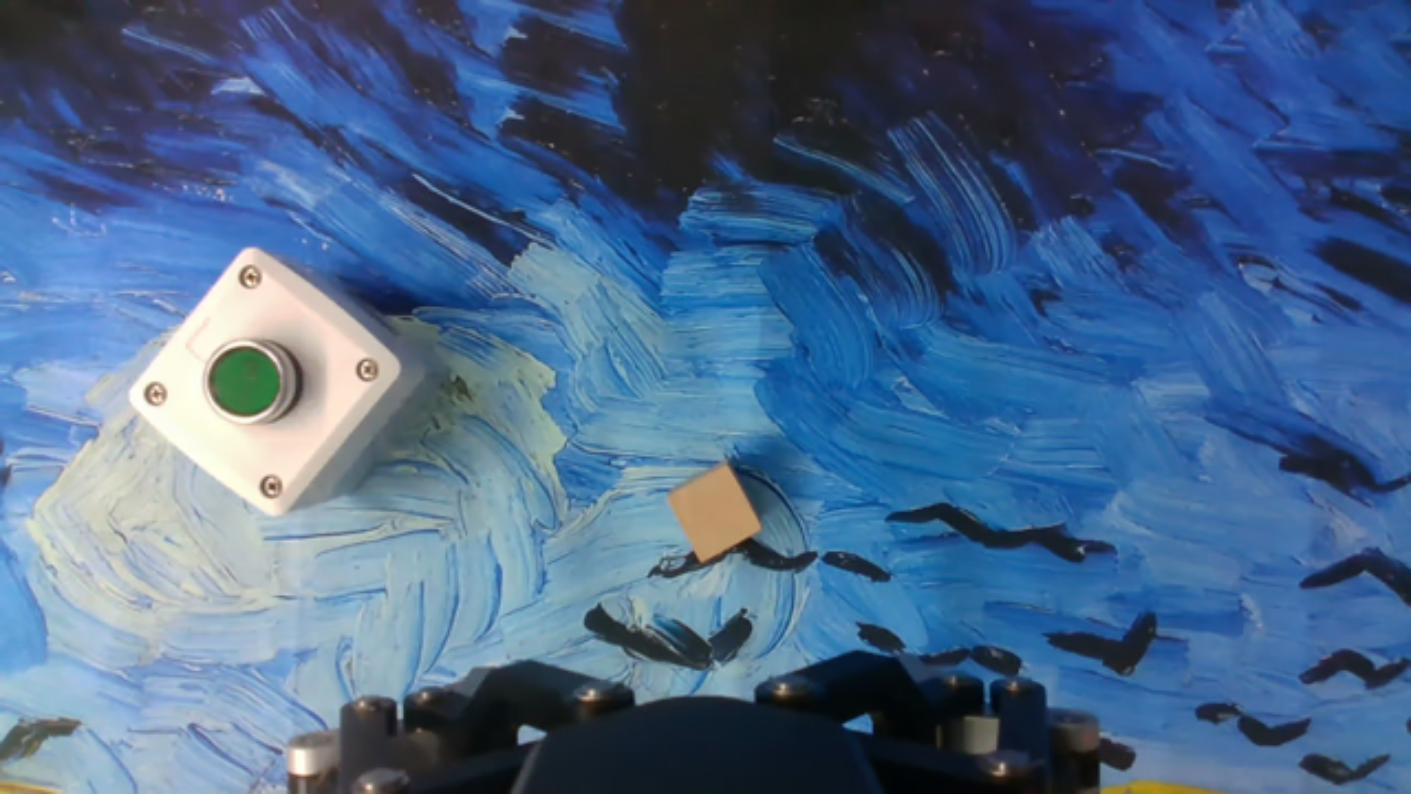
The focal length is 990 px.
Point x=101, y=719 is 0 millimeters above the work surface.
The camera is 420 millimeters above the work surface.
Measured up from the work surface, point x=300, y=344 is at 72 millimeters.
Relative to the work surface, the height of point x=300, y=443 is 72 millimeters.
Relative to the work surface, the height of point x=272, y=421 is 73 millimeters.
